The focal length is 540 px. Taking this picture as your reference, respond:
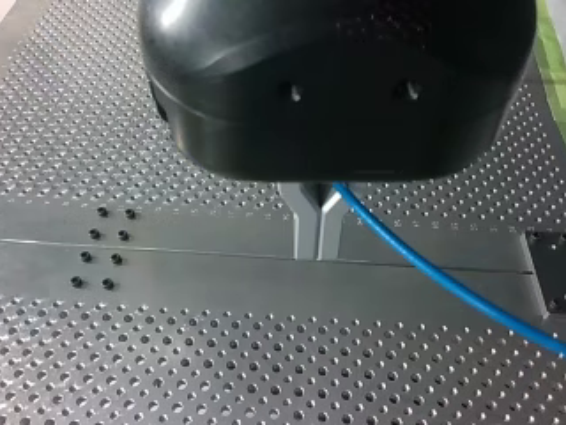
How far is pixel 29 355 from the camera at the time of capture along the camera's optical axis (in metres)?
0.47

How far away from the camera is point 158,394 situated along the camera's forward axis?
1.461ft

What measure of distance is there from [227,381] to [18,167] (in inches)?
14.25

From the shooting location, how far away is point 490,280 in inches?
20.92

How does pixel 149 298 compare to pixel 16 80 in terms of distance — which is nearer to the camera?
pixel 149 298

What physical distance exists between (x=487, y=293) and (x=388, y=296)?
97 millimetres

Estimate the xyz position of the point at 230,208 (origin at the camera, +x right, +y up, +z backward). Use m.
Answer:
(-0.057, 0.005, -0.585)

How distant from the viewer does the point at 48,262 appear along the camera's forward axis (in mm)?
531

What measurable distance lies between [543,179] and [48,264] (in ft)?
1.79

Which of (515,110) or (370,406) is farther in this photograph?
(515,110)

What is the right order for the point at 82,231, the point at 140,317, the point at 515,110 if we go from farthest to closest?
the point at 515,110
the point at 82,231
the point at 140,317

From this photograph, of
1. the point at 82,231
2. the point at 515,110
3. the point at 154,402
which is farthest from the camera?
the point at 515,110

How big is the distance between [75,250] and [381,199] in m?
0.33

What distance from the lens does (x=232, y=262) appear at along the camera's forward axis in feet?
1.76

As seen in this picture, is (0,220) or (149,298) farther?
(0,220)

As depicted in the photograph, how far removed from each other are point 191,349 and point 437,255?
0.26 m

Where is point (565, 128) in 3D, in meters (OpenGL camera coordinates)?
(0.354, 0.105, -0.686)

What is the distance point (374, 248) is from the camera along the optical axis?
21.75 inches

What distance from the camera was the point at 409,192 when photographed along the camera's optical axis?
1.992 feet

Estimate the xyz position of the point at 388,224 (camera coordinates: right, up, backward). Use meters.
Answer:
(0.112, -0.012, -0.575)

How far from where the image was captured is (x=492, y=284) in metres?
0.53

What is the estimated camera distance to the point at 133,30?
81.2 centimetres

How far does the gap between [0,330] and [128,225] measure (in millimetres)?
155
